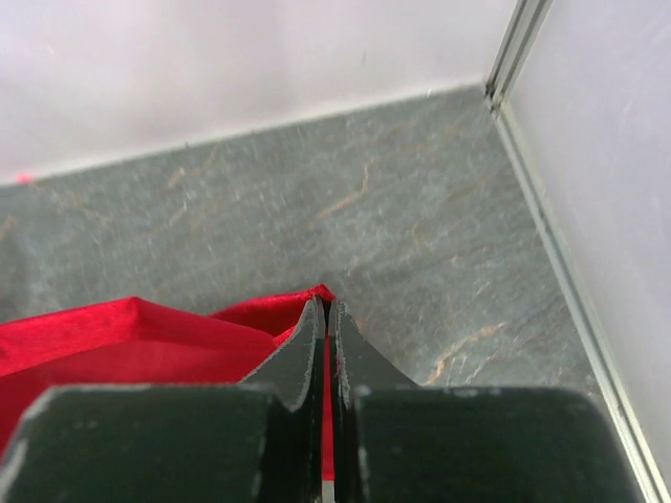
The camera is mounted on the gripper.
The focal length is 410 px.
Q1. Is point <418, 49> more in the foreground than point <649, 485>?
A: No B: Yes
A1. A

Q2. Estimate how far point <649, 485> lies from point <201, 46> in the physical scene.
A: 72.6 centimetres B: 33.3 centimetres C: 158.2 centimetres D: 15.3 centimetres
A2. A

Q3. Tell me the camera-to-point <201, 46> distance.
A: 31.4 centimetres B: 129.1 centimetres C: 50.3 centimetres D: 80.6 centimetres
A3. C

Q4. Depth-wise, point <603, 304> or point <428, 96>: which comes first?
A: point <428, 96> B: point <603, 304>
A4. B

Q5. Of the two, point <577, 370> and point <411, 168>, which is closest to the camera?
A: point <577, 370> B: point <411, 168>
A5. A

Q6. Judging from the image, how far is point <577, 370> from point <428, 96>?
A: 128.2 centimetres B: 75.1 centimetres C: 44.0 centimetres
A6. C

